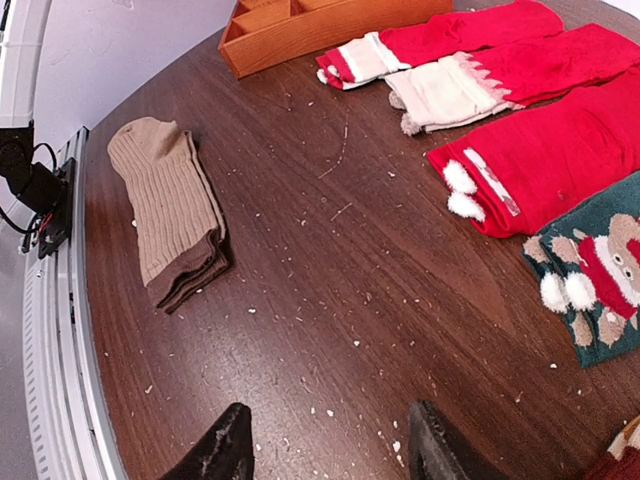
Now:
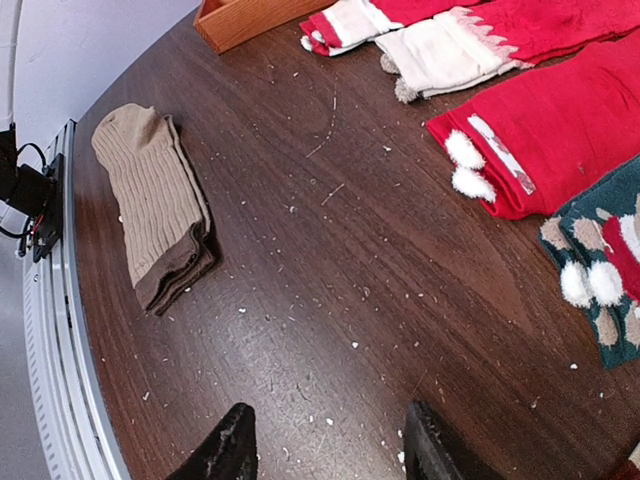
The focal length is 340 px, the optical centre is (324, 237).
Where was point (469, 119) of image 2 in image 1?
[465, 151]
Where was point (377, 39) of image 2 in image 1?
[387, 77]
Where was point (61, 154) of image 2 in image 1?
[73, 158]
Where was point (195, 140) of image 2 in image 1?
[213, 156]
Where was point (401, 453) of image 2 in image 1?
[396, 443]
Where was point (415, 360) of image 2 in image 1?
[410, 357]
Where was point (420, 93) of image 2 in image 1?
[423, 127]
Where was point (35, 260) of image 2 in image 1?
[40, 256]
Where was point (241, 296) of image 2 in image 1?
[252, 298]
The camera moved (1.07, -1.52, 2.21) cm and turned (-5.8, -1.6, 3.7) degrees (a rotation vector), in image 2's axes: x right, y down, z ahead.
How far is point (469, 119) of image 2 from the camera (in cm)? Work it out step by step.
In image 1: (465, 151)
Lens distortion: too large to triangulate
Depth by eye ≈ 17.0 cm
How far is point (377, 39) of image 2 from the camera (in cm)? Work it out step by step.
In image 1: (387, 77)
Lens distortion: too large to triangulate
Depth by eye ≈ 22.8 cm
